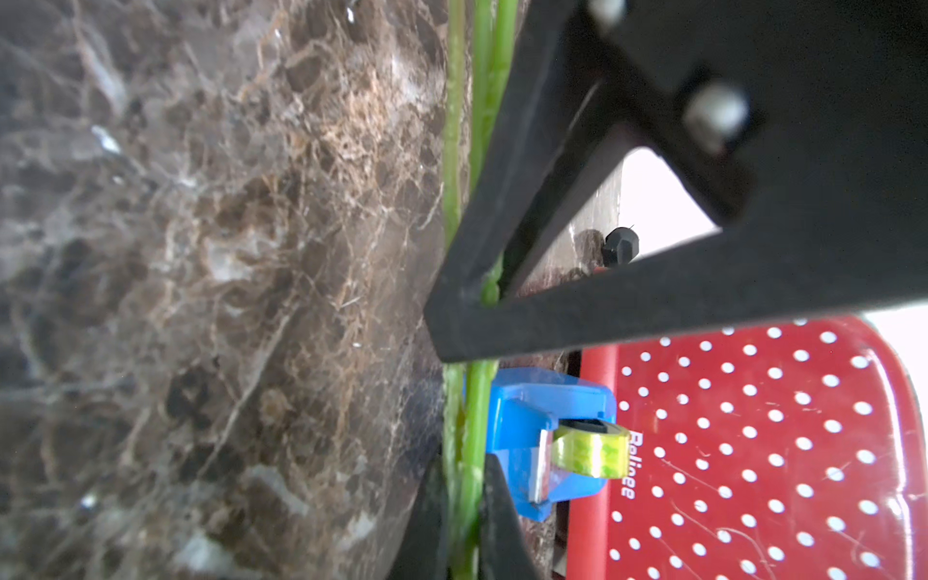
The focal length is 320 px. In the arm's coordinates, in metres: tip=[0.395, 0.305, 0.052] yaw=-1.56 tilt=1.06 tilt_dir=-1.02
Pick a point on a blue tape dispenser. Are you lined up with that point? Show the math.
Blue tape dispenser: pixel (531, 432)
Where the gripper would land if lowered vertically: (381, 441)
Gap right in the image ≈ 0.041 m
Gap up in the image ≈ -0.002 m
Image right, in the arm's axes = (cos(yaw), sin(yaw)) = (cos(-1.56), sin(-1.56)) = (0.011, -1.000)
Image up, in the arm's axes = (-sin(yaw), cos(yaw)) = (1.000, 0.011)
Move = gap right * image right + gap up * image up = 0.041 * (0.011, -1.000) + (-0.002) * (1.000, 0.011) = (-0.002, -0.041) m
New position = tip + move = (0.395, 0.305) + (-0.002, -0.041) = (0.393, 0.264) m
Distance to move = sqrt((-0.002)^2 + (-0.041)^2) = 0.041 m
Lined up (within 0.02 m)? 0.041 >= 0.02, so no
